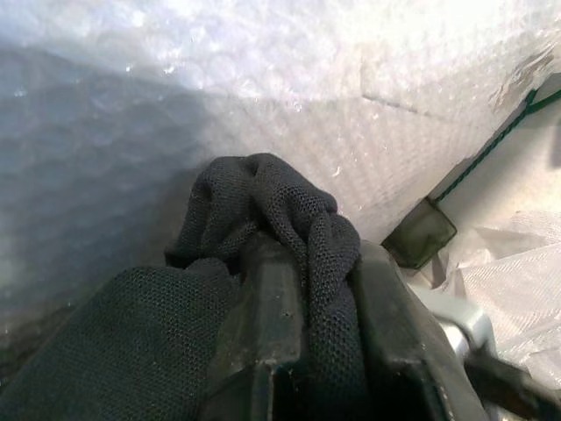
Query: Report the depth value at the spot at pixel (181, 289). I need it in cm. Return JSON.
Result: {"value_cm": 8.4}
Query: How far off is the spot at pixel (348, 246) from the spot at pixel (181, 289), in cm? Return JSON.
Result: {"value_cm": 4.0}
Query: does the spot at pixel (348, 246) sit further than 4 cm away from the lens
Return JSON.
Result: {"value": true}
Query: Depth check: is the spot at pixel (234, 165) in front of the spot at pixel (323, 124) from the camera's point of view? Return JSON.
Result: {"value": true}
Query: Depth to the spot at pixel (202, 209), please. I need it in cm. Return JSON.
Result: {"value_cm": 9.6}
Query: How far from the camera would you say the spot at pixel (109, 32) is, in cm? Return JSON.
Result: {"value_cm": 7.3}
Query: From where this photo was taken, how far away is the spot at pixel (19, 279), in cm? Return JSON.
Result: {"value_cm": 11.0}
